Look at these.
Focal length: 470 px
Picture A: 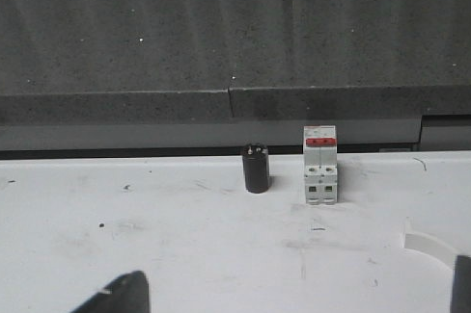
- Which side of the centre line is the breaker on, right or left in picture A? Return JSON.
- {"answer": "right"}
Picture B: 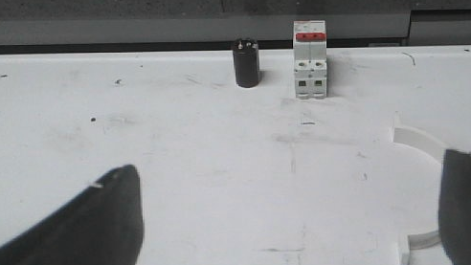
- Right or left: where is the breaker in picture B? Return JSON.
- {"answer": "right"}
